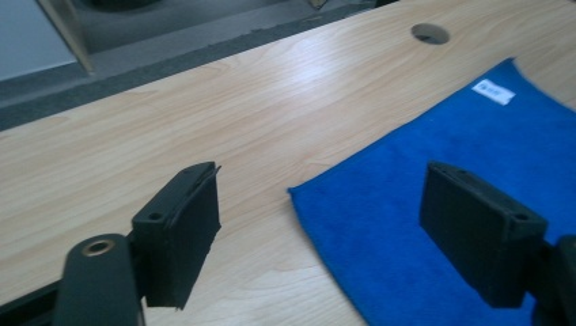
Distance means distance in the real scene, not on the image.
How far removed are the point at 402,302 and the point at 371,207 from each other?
0.227 feet

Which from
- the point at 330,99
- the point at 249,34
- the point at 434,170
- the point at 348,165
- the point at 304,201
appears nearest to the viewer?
the point at 434,170

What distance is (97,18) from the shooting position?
1.466 m

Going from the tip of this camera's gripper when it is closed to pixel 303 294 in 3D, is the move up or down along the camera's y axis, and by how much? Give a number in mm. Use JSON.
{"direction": "down", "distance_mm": 79}

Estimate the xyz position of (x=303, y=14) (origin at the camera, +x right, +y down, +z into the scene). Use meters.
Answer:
(0.078, -0.773, 1.525)

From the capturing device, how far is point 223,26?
1437 mm

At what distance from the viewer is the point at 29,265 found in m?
0.201

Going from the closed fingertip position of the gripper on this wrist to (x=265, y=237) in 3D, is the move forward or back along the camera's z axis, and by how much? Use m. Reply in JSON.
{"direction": "forward", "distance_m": 0.102}

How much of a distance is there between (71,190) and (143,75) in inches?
44.82

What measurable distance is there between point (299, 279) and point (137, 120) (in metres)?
0.210

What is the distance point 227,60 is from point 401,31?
22.5cm

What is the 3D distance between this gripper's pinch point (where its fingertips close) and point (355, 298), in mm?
116

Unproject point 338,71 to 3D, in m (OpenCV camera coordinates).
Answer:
(0.056, -0.102, 0.328)

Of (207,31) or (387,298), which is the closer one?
(387,298)

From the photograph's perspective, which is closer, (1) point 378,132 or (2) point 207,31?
(1) point 378,132

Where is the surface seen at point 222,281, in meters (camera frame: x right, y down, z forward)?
(-0.045, 0.080, 0.197)

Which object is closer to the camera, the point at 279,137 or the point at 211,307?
the point at 211,307

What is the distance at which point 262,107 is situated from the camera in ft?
0.963

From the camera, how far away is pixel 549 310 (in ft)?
0.188

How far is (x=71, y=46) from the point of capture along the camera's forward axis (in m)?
1.120

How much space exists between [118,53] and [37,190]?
1308 millimetres

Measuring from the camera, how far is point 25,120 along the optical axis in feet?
3.494

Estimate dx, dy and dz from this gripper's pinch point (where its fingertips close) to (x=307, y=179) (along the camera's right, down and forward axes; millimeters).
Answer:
(6, 7, 131)

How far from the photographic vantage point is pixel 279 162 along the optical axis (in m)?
0.255

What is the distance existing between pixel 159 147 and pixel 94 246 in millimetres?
215

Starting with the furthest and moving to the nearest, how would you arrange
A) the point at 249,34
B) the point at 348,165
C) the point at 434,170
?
the point at 249,34
the point at 348,165
the point at 434,170

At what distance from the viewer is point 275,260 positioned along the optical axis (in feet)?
0.674
